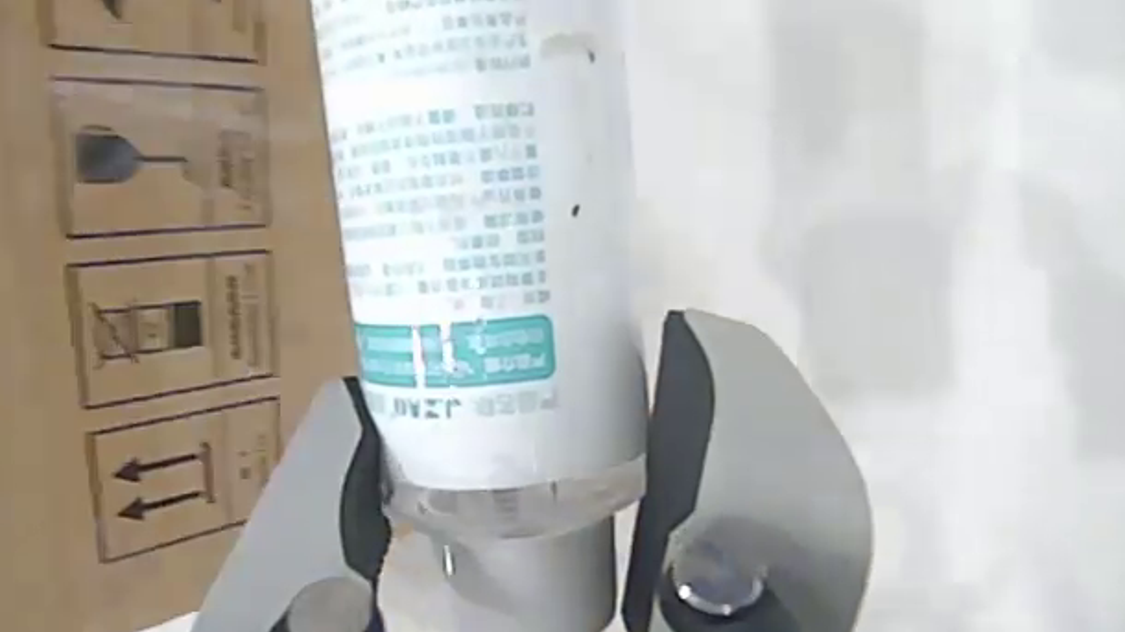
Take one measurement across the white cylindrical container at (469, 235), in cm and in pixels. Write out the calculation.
True span: about 3.5 cm
Opposite edges: (344, 246), (629, 223)
Apparent span = sqrt((629 - 344)^2 + (246 - 223)^2) = 286 px
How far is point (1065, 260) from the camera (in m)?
0.191
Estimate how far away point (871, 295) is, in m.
0.223
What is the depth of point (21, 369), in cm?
18.4
